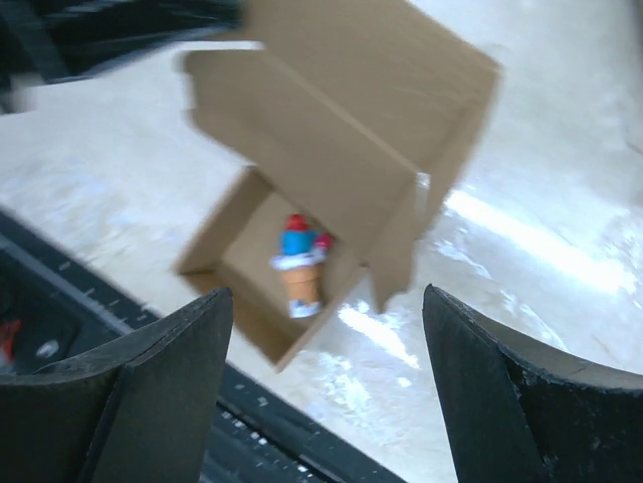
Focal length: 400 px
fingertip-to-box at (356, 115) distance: 0.086 m.
